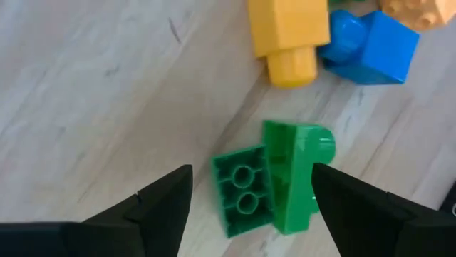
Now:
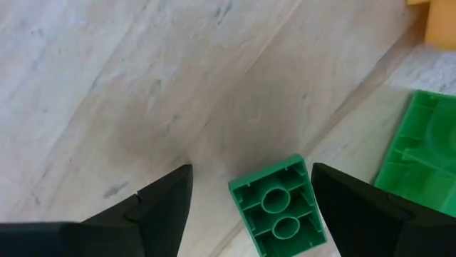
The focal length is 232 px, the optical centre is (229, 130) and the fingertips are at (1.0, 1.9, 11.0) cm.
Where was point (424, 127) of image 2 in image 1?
[283, 146]
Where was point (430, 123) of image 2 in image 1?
[287, 144]
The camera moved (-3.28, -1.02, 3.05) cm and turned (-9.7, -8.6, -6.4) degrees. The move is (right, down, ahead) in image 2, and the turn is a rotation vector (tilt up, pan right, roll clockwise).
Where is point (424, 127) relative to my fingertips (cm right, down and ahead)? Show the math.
In image 1: (283, 146)
Lens distortion: small
With the camera's turn undone = (283, 146) rotated by (9.7, 8.6, 6.4) degrees = (321, 115)
Disparity in x = 321 - 424 = -103 px
Pixels from centre = 321 - 229 = 92 px
Depth = (focal length * move right - pixels from centre * move ahead) / disparity = (232 * (-3.28) - 92 * 3.05) / (-103) = (-760.96 - 280.6) / (-103) = -1041.56 / (-103) = 10.1 cm
Right of the camera = (x - centre x) * depth / focal length = (424 - 229) * 10.1 / 232 = 8.5 cm
Down from the camera = (y - centre y) * depth / focal length = (127 - 130) * 10.1 / 232 = -0.1 cm
From the fingertips = (right, down, depth) - fingertips = (8.5, -0.1, 10.1) - (1.0, 1.9, 11.0) = (7.5, -2.0, -0.9) cm
Between the fingers? no
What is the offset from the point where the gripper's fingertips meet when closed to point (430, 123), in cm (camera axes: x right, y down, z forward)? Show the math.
In image 1: (287, 144)
Lens distortion: small
With the camera's turn undone = (287, 144) rotated by (9.7, 8.6, 6.4) degrees = (326, 113)
Disparity in x = 326 - 430 = -104 px
Pixels from centre = 326 - 229 = 97 px
Depth = (focal length * move right - pixels from centre * move ahead) / disparity = (232 * (-3.28) - 97 * 3.05) / (-104) = (-760.96 - 295.85) / (-104) = -1056.81 / (-104) = 10.2 cm
Right of the camera: about 9.0 cm
Down from the camera: about -0.3 cm
From the fingertips = (right, down, depth) - fingertips = (9.0, -0.3, 10.2) - (1.0, 1.9, 11.0) = (8.0, -2.2, -0.8) cm
Between the fingers? no
